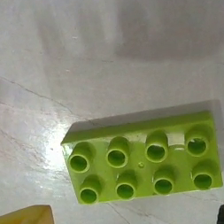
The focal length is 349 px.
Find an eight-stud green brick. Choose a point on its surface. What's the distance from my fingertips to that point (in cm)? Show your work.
Where the fingertips would meet: pixel (135, 223), depth ≈ 9.3 cm
Eight-stud green brick: pixel (143, 158), depth ≈ 14.3 cm
Ahead = object depth − fingertip depth = 14.3 − 9.3 = 5.0 cm
Right of the fingertips ≈ 0.4 cm
Down from the fingertips ≈ -0.8 cm
Total distance = √(ahead² + right² + down²) = √(5.0² + 0.4² + (-0.8)²) = 5.1 cm
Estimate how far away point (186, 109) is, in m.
0.144
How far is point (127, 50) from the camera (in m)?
0.139
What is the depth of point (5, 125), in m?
0.155
